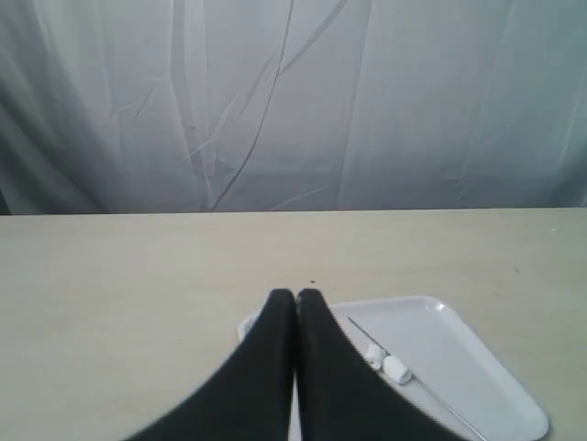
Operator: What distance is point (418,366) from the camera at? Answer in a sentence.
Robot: Relative to the camera, point (418,366) sits at a depth of 18.3 in.
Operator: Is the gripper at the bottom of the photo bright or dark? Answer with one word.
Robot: Dark
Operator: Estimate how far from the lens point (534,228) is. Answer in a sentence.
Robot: Seen from the camera, point (534,228) lies at a depth of 31.5 in.
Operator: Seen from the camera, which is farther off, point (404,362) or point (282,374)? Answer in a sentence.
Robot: Comparing point (282,374) and point (404,362), the more distant object is point (404,362).
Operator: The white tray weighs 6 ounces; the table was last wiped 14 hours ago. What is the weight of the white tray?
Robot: 6 ounces
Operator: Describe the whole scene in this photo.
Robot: A pale wooden table stands in front of a hanging grey sheet. A white tray with rounded corners sits on the table, holding small white pieces and thin dark rods. The dark gripper reaches up from the bottom of the view and hides part of the tray.
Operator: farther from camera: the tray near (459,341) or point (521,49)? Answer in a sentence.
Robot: When the tray near (459,341) and point (521,49) are compared by camera distance, the farther is point (521,49).
